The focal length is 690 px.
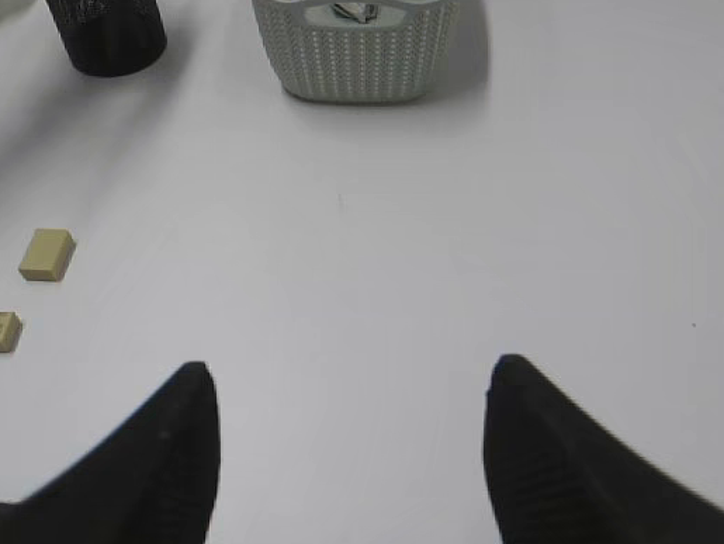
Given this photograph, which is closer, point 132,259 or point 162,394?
point 162,394

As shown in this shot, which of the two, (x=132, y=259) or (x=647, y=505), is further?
(x=132, y=259)

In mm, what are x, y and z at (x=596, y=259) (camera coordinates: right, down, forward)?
(143, -8, 421)

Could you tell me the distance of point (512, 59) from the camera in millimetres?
538

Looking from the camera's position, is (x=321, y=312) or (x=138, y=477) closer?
(x=138, y=477)

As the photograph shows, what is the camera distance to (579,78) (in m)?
0.52

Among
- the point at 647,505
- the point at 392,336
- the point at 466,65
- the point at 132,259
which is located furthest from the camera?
the point at 466,65

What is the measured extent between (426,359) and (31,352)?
22.1 centimetres

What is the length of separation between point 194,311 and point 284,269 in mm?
59

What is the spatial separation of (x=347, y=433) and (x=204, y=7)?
15.97 inches

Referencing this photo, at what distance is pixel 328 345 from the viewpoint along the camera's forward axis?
0.39m

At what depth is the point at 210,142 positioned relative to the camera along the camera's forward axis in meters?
0.49

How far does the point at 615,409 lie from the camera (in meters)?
0.36

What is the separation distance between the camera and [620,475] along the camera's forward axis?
0.08 m

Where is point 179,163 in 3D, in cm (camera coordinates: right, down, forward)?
(-12.6, -7.5, 47.7)

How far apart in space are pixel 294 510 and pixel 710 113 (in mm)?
396

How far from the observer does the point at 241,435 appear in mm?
357

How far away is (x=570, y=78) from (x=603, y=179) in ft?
0.35

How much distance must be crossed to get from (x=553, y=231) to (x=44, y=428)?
1.028 feet

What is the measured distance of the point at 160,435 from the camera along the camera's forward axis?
0.09 metres

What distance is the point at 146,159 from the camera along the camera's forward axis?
0.48 meters

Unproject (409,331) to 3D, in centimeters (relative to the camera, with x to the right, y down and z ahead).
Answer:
(2.7, 3.4, 39.3)

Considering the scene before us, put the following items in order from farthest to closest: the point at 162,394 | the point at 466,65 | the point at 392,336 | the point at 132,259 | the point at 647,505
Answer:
1. the point at 466,65
2. the point at 132,259
3. the point at 392,336
4. the point at 162,394
5. the point at 647,505
